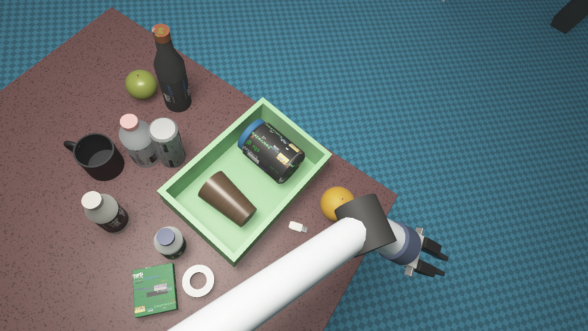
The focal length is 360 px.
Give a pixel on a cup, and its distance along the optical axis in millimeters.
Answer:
[227, 199], 711 millimeters

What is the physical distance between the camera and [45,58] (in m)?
0.847

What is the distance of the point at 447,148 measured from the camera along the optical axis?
1.649 m

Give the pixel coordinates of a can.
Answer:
(167, 142)

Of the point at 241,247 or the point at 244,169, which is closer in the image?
the point at 241,247

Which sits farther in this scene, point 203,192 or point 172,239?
point 203,192

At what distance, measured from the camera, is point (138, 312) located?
2.133ft

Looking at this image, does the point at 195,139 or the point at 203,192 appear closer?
the point at 203,192

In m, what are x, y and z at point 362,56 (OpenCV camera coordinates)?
(0.336, -0.535, 1.782)

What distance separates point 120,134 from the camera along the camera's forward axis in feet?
2.239

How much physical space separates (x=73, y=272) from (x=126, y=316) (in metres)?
0.133

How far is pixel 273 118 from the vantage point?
0.821m

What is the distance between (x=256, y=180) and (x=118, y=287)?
340 millimetres

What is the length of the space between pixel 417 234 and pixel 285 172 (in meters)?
0.277

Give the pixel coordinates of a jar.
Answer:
[270, 150]

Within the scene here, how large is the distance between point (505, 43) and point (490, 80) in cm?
29.7

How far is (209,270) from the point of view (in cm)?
70.2

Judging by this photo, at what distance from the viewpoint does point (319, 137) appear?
5.145 feet

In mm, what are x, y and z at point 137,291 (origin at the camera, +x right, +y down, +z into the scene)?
(-285, 230, 663)

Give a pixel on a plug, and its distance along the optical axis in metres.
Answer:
[297, 227], 0.771 metres

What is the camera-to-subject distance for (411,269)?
0.638 m
